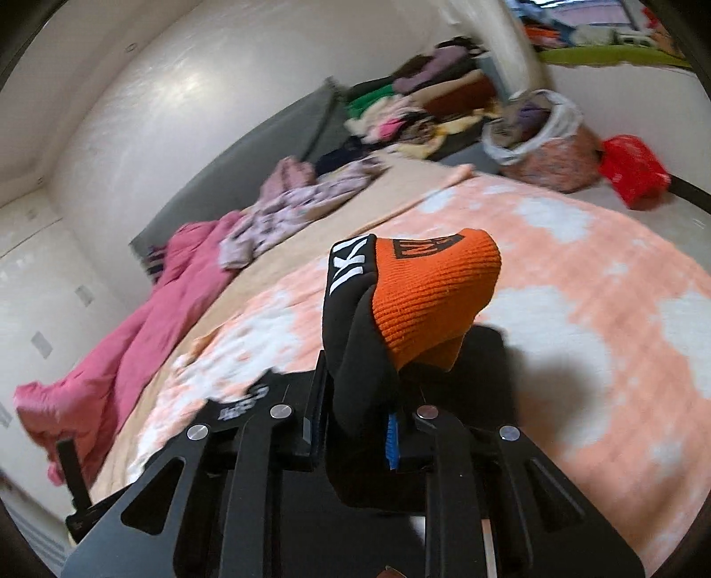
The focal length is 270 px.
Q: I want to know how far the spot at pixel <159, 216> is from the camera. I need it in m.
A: roughly 1.821 meters
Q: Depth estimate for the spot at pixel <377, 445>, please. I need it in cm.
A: roughly 7.9 centimeters
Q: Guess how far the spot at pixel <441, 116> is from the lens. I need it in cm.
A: roughly 125.9 centimeters
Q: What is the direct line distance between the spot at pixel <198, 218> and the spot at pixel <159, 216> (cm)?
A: roughly 45.5 centimeters
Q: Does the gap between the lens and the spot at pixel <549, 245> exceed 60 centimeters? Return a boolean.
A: false
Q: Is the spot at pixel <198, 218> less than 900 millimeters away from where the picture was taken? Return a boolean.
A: false
